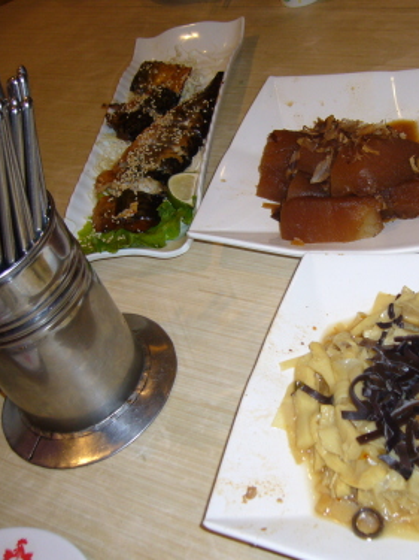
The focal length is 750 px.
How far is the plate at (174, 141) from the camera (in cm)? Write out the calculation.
Opposite edges: (181, 25), (120, 255)
Actual size ≈ 23.6 cm
Size in pixels = √((181 - 120)² + (255 - 25)²) = 238 px
Distance = focal length × actual size / size in pixels = 750 × 23.6 / 238 = 74.4 cm
